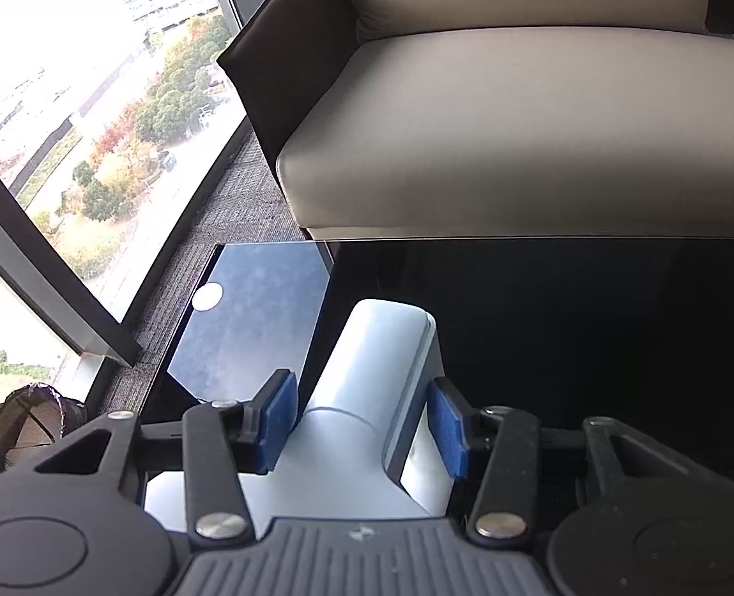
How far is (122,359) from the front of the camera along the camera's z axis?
1067 millimetres

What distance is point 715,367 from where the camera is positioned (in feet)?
1.08

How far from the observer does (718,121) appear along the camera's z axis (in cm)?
59.5

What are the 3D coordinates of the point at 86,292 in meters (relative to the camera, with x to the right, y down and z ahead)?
(-0.645, -0.008, 0.948)

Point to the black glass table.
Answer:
[621,320]

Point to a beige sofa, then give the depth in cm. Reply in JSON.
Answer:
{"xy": [558, 129], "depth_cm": 66.1}

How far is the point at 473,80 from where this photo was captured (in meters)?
0.81

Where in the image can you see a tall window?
[15, 96]

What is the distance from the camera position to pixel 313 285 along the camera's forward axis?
50.8 cm

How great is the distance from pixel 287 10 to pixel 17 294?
0.88 meters

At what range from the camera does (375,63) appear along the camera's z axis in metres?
0.96

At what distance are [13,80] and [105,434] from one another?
4.183 ft

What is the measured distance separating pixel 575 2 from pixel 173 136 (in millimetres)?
1329

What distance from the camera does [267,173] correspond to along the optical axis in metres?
1.51

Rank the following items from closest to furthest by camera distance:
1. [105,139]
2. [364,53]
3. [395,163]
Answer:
1. [395,163]
2. [364,53]
3. [105,139]

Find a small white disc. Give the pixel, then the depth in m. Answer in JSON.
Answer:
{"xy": [206, 296], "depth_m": 0.539}

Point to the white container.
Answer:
(372,358)

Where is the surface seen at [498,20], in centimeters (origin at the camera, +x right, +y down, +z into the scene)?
(31.3, -65.3, 94.2)

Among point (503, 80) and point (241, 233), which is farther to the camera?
point (241, 233)

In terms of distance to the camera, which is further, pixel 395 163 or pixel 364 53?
pixel 364 53

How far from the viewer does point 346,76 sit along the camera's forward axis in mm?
954

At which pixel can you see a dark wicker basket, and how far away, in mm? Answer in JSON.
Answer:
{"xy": [24, 426], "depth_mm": 780}

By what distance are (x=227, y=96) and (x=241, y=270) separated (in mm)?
1528
